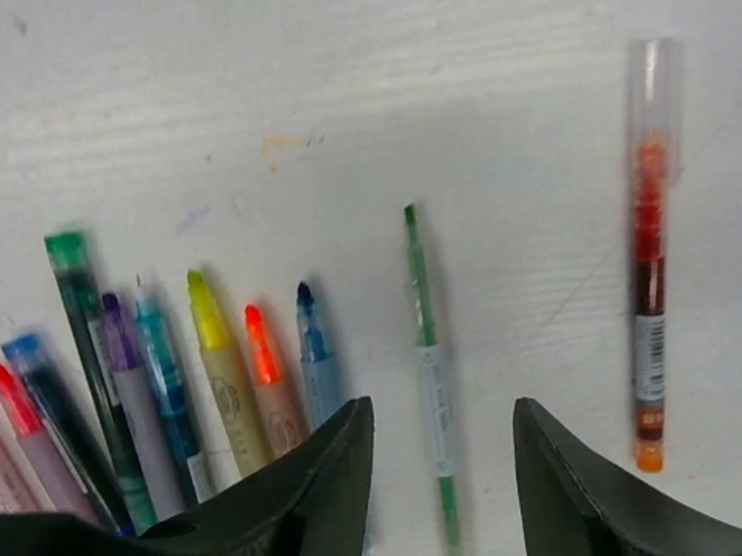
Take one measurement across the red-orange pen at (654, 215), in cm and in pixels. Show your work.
Real size ≈ 14.0 cm
Opposite edges: (654, 39), (654, 471)
Size in the image = 471 - 39 = 432 px
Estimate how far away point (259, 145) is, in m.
0.19
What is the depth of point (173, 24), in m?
0.18
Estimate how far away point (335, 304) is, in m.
0.20
